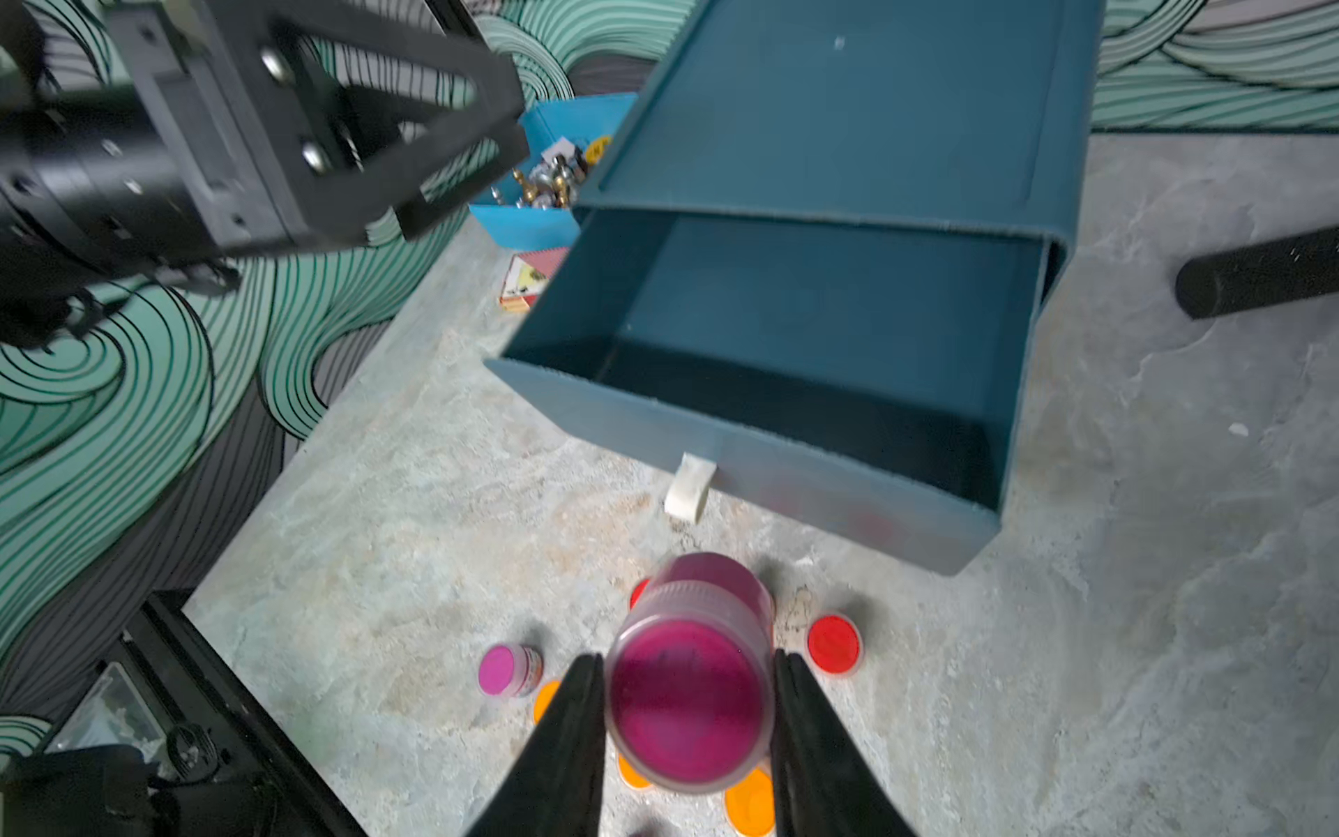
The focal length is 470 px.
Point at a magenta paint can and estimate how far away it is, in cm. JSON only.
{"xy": [513, 664], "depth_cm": 32.6}
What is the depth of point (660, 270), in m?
0.266
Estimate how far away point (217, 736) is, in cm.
40.5
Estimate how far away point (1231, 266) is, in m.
0.298
